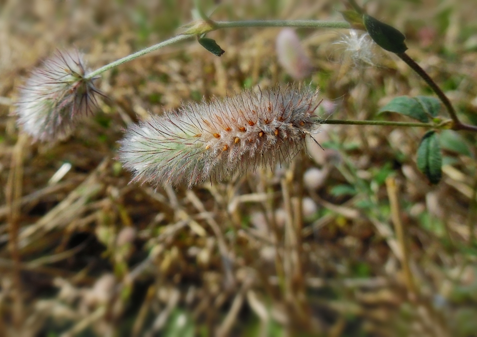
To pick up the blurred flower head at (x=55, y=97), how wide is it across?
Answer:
0.9cm.
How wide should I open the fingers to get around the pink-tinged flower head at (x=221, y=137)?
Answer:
0.9cm.
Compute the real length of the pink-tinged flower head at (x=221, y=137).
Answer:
2.3cm.
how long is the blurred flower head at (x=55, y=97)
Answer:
1.3cm.
